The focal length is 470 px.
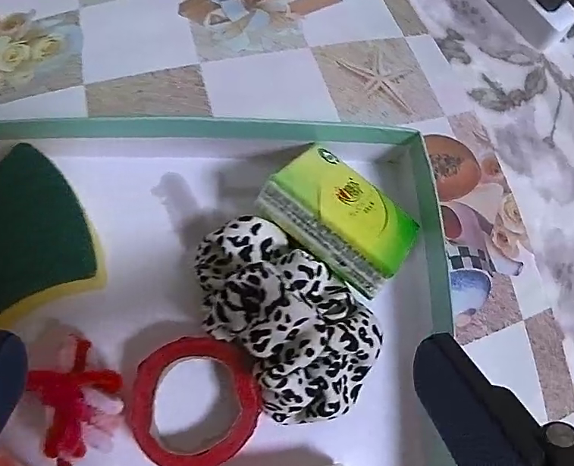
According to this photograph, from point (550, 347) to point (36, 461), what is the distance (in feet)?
0.85

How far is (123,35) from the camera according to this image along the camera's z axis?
0.799ft

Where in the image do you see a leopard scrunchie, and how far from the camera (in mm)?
(284, 316), 168 mm

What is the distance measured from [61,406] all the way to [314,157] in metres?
0.15

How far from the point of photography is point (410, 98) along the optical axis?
257 mm

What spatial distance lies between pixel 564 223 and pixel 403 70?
13.5cm

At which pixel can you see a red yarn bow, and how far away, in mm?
(72, 395), 159 mm

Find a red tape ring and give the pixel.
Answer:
(197, 403)

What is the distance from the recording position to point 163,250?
0.681 feet

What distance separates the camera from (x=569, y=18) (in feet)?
0.91

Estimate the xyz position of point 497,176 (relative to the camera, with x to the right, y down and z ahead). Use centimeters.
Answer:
(12.2, -3.0, 24.7)

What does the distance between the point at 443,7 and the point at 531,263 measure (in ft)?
0.60

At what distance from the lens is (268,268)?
0.17m

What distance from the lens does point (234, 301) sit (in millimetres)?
171

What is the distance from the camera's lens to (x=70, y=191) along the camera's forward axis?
0.18 metres

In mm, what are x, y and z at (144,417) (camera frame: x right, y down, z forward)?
(-54, 75, 170)

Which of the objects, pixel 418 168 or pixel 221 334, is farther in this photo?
pixel 418 168

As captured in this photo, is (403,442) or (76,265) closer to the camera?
(76,265)

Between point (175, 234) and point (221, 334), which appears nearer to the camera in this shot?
point (221, 334)

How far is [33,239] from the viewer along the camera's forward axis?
170mm

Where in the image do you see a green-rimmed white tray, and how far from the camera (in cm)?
(428, 210), 20.9 cm
